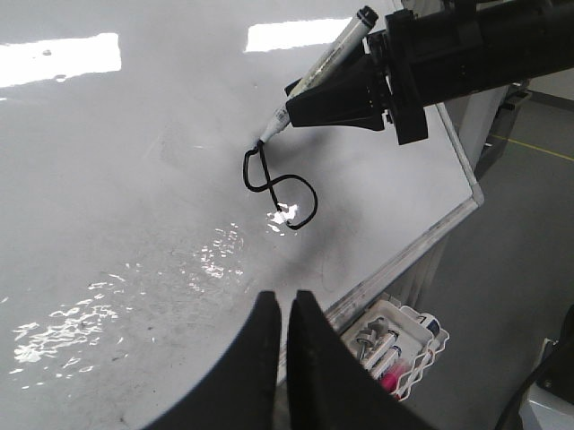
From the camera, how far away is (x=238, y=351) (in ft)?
0.27

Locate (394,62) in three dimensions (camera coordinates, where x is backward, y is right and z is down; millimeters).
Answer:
(-298, 72, -91)

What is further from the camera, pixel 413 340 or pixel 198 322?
pixel 413 340

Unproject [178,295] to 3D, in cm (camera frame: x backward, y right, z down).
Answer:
(-29.2, -7.1, 6.5)

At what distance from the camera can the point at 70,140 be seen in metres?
0.27

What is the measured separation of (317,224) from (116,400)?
0.21m

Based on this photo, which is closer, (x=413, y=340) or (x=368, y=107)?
(x=368, y=107)

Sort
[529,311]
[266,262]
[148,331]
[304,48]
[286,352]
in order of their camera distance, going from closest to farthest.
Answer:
1. [286,352]
2. [148,331]
3. [266,262]
4. [304,48]
5. [529,311]

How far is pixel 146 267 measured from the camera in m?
0.28

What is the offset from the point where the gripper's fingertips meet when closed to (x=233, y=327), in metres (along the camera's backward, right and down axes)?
(-0.196, -0.038, 0.059)

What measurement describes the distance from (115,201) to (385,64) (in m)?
0.20

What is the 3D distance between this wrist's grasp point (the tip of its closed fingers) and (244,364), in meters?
0.04

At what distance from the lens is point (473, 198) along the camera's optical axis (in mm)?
624

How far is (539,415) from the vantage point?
44.7 centimetres

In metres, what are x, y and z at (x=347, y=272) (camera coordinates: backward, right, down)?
(-0.409, 0.056, 0.070)

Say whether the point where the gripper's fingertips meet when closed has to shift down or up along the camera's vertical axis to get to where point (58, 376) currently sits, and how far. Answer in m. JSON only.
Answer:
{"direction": "down", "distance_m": 0.061}

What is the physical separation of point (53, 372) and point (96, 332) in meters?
0.03

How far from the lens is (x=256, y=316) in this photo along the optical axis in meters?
0.09

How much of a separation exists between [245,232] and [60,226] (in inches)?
5.15

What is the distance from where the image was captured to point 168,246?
0.969ft

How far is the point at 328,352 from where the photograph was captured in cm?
8.3

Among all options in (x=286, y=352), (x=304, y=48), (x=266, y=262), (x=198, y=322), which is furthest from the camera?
(x=304, y=48)

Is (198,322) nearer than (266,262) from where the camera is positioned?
Yes

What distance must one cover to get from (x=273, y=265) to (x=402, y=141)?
0.455 feet

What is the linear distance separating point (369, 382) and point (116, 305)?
0.22 meters

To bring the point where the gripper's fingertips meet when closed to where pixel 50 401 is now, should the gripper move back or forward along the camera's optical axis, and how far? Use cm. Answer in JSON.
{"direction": "forward", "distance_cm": 11.3}

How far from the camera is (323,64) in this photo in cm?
32.6
